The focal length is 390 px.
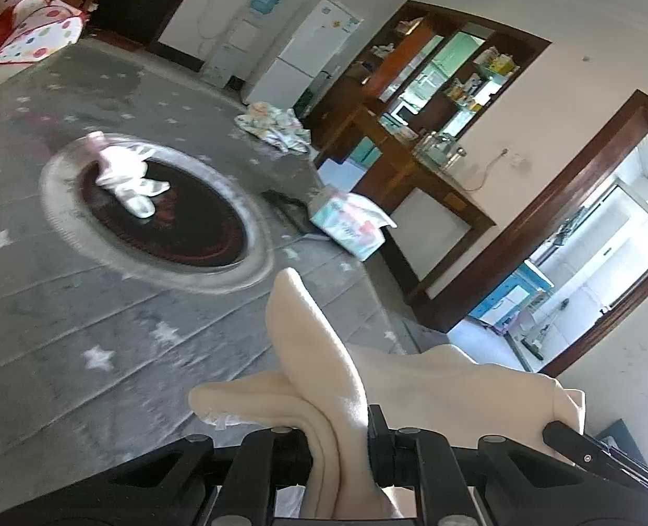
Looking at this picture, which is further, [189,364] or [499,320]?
[499,320]

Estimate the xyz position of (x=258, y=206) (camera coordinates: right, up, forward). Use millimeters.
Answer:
(-101, 88, 590)

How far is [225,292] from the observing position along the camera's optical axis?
0.395 meters

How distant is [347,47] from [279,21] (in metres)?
0.841

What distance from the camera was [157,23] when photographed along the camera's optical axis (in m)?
3.268

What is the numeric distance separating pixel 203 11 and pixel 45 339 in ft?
14.019

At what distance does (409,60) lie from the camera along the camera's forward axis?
144.52 inches

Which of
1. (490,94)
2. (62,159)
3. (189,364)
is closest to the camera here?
(189,364)

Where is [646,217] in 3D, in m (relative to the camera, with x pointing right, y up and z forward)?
(3.077, 0.581, 2.771)

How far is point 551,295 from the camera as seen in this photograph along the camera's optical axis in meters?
3.491

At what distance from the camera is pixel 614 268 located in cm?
314.6

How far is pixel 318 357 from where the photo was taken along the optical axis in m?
0.126

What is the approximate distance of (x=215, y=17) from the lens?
339.2cm

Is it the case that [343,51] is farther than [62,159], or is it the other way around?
[343,51]

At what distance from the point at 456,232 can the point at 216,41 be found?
10.592 ft

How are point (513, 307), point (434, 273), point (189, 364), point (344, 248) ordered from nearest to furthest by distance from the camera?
point (189, 364) → point (344, 248) → point (434, 273) → point (513, 307)

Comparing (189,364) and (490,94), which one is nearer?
(189,364)

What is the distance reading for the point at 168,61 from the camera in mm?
3410

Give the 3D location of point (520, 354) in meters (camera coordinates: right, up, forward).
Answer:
(1.853, -0.822, 3.244)

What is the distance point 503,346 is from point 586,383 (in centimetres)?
175.9

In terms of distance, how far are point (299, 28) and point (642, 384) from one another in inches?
153.72

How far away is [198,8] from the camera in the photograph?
3280 mm

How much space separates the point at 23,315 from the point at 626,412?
1.915 metres
